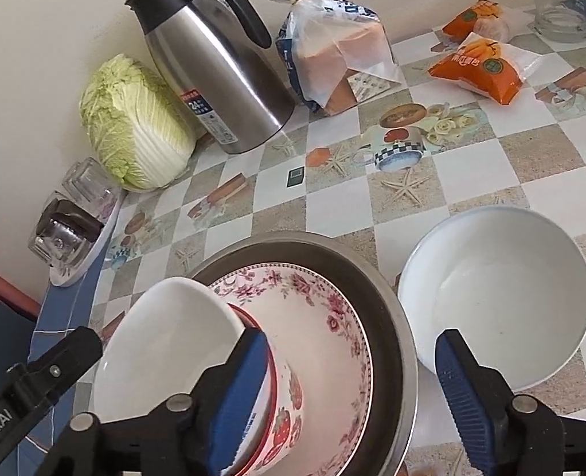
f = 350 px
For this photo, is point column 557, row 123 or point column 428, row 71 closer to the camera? point column 557, row 123
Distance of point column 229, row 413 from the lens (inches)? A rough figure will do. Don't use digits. three inches
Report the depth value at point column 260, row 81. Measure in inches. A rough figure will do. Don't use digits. seventeen inches
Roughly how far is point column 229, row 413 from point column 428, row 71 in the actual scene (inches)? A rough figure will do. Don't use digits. seventeen inches
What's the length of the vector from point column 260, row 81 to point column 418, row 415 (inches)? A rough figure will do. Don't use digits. sixteen inches
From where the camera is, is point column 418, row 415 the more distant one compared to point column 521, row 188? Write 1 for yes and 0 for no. 0
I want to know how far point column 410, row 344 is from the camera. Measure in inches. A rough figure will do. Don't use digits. seven inches
